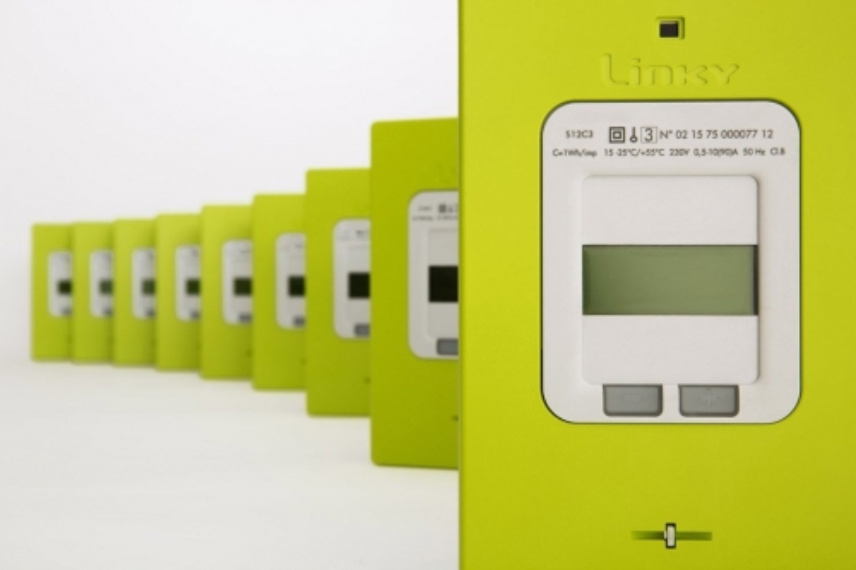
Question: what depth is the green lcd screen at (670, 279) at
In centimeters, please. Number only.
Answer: 52.4

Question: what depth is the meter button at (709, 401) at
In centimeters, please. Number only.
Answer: 51.5

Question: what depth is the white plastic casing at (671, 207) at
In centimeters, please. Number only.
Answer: 52.0

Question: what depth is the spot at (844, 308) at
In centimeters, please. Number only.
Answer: 51.0

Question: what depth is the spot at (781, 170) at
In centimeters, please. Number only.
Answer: 51.6

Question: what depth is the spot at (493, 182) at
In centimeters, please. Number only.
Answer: 51.1

